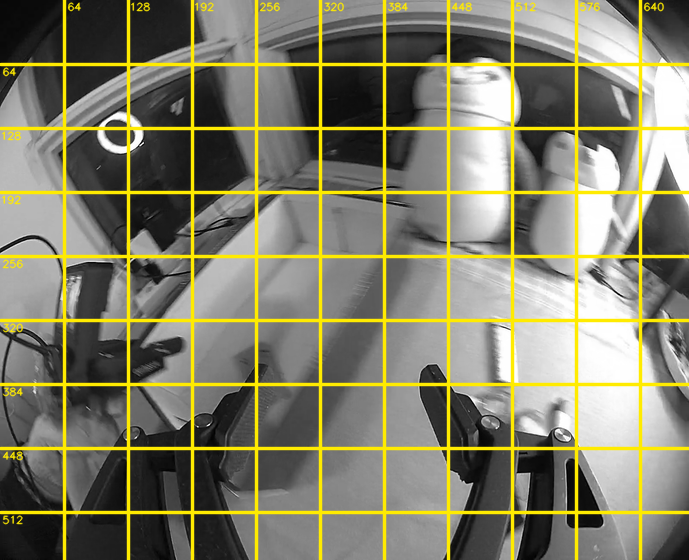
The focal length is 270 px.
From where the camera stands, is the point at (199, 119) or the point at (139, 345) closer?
The point at (139, 345) is in front.

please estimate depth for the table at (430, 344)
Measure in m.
Roughly 0.282 m.

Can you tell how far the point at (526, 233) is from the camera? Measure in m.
That's 0.371 m.

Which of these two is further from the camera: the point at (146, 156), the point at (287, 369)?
Farther: the point at (146, 156)

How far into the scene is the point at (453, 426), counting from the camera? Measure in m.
0.071 m, roughly.

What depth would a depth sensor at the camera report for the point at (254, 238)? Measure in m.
Approximately 0.332 m.

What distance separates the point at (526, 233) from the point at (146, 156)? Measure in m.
~0.698 m

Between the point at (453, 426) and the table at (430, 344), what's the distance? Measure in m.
Roughly 0.220 m.

